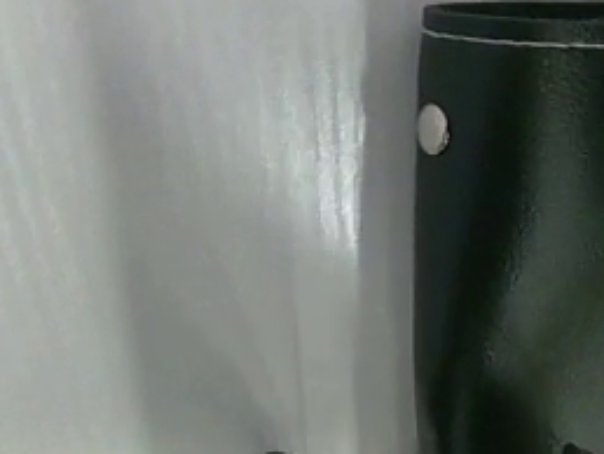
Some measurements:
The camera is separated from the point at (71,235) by 0.130 m.
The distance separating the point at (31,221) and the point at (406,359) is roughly 0.062 m.
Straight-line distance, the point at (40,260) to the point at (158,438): 0.033 m.
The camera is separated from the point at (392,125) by 0.138 m.
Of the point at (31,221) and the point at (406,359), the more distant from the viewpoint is the point at (406,359).
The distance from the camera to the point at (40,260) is 0.129 m.
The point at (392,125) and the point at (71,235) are 0.048 m apart.
